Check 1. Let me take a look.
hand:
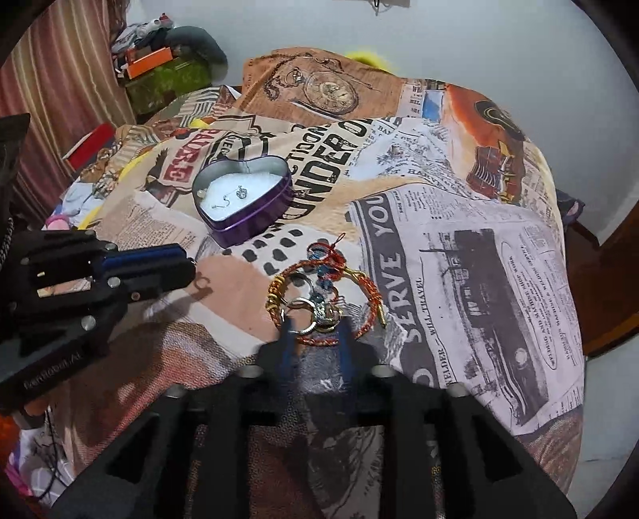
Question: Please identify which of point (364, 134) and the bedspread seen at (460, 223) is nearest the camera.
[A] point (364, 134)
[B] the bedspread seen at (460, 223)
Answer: [B]

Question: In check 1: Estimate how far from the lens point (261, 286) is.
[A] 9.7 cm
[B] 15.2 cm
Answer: [B]

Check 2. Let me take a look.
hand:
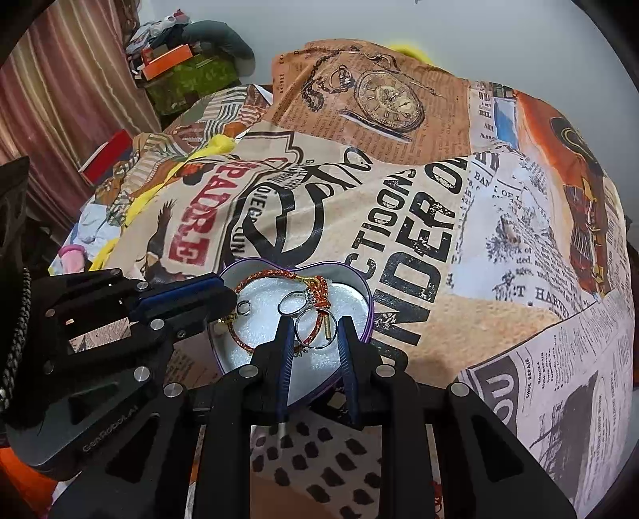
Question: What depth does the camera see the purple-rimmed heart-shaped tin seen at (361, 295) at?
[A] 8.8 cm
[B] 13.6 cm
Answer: [B]

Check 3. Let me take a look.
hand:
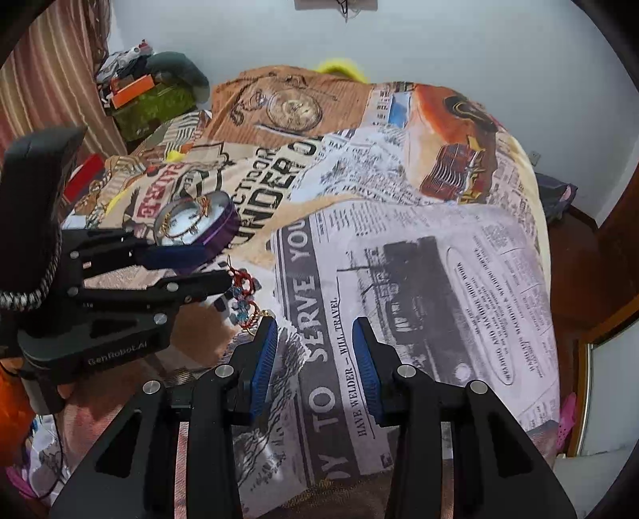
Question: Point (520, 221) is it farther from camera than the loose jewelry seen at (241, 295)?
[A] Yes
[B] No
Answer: [A]

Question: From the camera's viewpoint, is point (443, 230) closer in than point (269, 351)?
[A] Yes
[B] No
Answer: [B]

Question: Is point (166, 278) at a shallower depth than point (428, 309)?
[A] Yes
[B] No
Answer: [A]

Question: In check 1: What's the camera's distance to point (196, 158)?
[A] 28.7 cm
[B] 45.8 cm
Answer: [A]

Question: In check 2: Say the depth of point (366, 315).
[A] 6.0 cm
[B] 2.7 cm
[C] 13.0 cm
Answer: [C]

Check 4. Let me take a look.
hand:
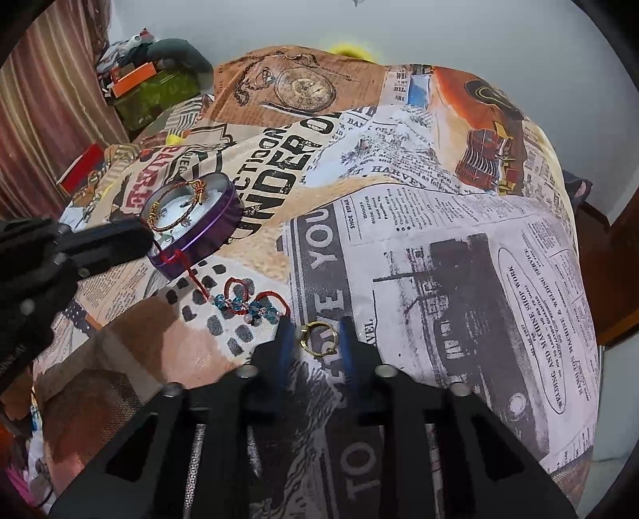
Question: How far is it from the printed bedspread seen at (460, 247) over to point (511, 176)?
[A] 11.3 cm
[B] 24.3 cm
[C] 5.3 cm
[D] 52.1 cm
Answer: [B]

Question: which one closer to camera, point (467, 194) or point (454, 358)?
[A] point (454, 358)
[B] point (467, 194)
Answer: [A]

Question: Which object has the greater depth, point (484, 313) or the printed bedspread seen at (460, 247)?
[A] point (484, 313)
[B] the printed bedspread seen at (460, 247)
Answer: [B]

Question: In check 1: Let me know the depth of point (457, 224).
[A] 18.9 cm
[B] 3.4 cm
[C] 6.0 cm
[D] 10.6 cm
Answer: [A]

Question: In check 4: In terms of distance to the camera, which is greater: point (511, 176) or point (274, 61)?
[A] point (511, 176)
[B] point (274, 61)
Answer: [B]

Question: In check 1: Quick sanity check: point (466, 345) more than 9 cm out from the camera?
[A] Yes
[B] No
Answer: [A]

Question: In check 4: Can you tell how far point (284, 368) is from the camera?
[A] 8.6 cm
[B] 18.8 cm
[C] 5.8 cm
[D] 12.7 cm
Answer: [A]

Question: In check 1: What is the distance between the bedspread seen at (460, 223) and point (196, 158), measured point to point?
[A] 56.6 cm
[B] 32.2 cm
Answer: [B]

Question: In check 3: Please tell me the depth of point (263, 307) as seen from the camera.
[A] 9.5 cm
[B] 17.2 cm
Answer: [B]

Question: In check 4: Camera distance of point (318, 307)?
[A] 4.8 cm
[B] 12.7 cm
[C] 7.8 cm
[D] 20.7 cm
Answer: [B]

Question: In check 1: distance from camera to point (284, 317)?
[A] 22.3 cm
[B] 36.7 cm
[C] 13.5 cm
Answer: [C]

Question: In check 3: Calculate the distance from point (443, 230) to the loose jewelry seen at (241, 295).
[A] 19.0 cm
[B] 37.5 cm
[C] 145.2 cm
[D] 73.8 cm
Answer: [A]

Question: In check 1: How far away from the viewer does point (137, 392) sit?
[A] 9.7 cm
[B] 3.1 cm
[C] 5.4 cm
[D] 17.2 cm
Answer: [A]

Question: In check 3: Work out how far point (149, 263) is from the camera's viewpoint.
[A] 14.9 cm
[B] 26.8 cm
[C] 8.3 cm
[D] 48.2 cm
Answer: [A]

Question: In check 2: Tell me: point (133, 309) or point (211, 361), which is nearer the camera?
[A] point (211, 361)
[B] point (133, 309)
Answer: [B]

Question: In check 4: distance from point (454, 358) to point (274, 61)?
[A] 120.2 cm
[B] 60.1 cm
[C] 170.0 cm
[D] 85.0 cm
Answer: [B]

